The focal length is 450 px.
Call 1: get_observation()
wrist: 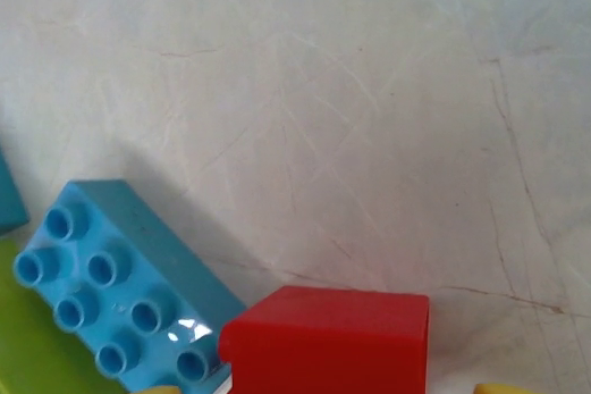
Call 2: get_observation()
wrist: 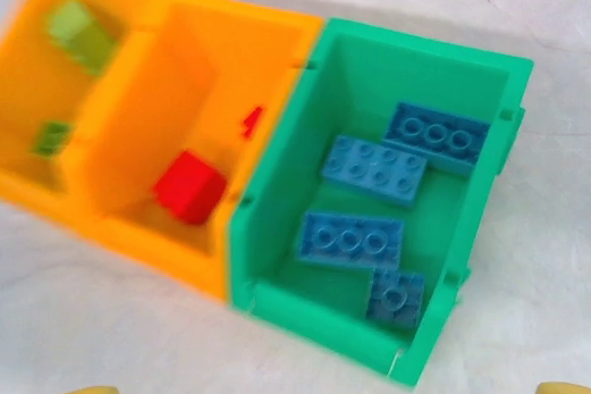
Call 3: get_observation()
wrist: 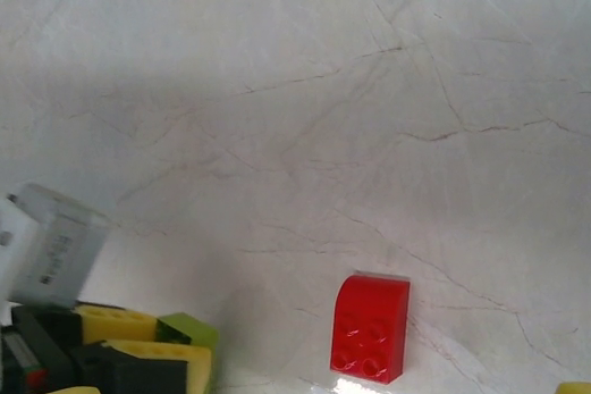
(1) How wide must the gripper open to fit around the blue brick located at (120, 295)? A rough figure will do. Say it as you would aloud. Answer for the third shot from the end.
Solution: thirty-six millimetres
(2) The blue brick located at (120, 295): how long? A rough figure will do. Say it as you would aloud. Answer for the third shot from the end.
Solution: sixty-one millimetres
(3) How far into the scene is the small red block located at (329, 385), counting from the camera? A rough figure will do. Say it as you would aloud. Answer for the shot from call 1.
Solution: eighty-six millimetres
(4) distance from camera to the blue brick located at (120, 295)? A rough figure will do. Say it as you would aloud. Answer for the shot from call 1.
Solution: one hundred twelve millimetres
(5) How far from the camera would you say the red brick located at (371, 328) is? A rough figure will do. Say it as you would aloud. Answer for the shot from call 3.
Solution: two hundred twelve millimetres
